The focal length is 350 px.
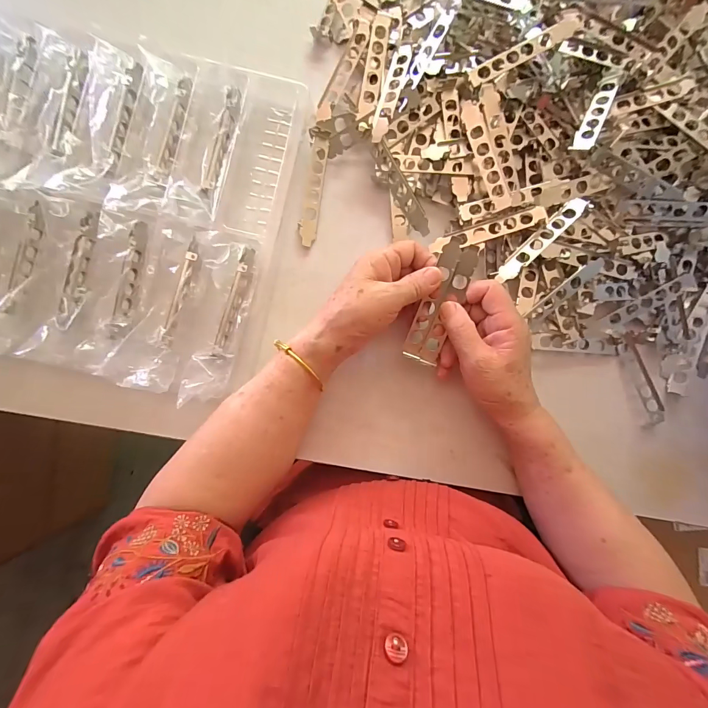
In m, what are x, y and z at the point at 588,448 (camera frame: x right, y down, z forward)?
(0.270, 0.108, 0.400)

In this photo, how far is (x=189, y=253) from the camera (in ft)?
1.160

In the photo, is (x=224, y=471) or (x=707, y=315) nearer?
(x=224, y=471)

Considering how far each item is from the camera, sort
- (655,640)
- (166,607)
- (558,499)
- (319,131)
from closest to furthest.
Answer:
(166,607) < (655,640) < (558,499) < (319,131)

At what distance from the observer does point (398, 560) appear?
0.227 meters

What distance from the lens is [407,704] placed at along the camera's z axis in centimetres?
17.0

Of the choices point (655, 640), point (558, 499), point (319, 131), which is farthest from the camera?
point (319, 131)

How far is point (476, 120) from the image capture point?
1.182 feet

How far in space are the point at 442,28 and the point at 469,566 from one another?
0.471 meters

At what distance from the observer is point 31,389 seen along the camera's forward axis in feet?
1.217

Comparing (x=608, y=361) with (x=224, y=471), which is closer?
(x=224, y=471)

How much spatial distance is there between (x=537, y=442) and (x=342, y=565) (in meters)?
0.216

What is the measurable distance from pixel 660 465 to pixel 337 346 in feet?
1.281

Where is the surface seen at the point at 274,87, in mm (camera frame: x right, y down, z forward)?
(-87, -292, 381)

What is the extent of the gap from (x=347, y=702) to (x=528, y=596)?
114mm

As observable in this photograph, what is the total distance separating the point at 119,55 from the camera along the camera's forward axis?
0.349 meters

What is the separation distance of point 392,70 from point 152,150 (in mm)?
260

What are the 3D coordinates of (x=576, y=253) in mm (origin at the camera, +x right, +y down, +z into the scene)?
(233, -106, 363)

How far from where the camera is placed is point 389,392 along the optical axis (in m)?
0.380

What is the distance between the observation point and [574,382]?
1.304ft

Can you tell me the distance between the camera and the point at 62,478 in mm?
895

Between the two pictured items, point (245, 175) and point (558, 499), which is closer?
point (558, 499)

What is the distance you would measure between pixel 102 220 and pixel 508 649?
1.487 ft
